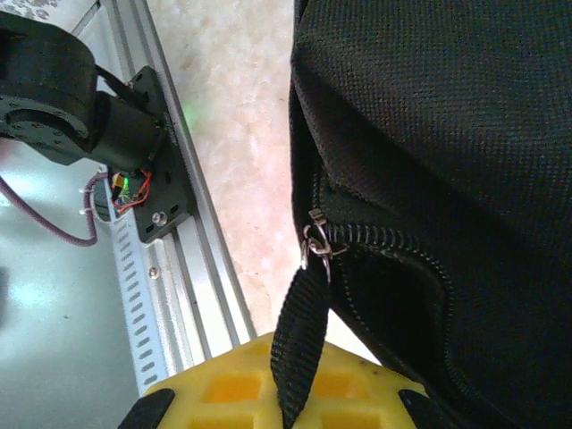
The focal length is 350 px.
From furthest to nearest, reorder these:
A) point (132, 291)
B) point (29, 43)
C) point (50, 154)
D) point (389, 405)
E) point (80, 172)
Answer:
point (80, 172) → point (132, 291) → point (50, 154) → point (29, 43) → point (389, 405)

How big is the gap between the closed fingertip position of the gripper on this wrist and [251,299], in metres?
0.17

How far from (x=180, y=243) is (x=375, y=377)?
0.27 meters

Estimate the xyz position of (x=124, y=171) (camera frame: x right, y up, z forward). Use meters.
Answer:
(-0.160, 0.047, 0.346)

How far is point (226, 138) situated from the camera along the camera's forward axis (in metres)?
0.31

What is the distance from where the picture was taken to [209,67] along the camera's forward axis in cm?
34.5

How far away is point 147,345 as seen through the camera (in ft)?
1.02

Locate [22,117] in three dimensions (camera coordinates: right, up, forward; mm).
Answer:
(-182, 70, 240)

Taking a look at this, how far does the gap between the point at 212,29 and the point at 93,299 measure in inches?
12.09

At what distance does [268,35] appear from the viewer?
1.023ft

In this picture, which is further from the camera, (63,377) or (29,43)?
(63,377)

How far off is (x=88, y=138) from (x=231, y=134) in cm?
11.6

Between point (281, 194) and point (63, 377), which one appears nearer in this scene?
point (281, 194)

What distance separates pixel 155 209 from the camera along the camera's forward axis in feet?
1.09

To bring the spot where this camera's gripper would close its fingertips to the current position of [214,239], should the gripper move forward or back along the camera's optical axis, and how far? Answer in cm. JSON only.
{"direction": "forward", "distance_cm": 20.2}

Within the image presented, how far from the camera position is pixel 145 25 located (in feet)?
1.40

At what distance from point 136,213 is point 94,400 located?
18.5 centimetres

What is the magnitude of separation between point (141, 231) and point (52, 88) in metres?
0.14

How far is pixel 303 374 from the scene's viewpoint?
0.06m

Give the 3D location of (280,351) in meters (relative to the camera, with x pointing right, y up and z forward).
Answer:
(-0.001, -0.024, 0.063)

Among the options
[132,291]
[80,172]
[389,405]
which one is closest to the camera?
[389,405]

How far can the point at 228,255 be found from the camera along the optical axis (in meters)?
0.28

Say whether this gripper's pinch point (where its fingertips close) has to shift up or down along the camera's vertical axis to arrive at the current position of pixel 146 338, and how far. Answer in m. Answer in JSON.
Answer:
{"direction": "down", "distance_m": 0.073}

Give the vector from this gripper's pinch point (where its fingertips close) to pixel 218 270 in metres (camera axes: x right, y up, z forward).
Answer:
(-0.056, -0.007, 0.193)

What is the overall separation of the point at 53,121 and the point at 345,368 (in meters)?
0.27

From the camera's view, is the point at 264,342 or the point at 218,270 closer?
the point at 264,342

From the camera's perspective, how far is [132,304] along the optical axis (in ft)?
1.09
